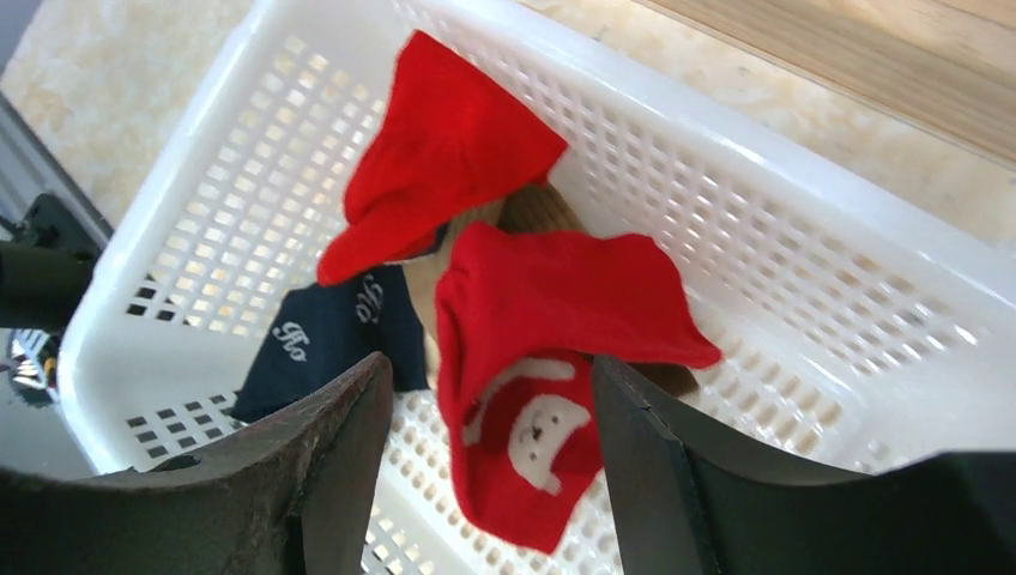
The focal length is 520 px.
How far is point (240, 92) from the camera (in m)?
0.240
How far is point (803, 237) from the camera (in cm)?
16.0
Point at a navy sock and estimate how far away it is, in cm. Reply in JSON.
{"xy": [324, 336], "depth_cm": 27.9}
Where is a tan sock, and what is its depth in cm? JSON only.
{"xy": [539, 210], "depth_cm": 27.1}
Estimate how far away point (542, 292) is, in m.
0.197
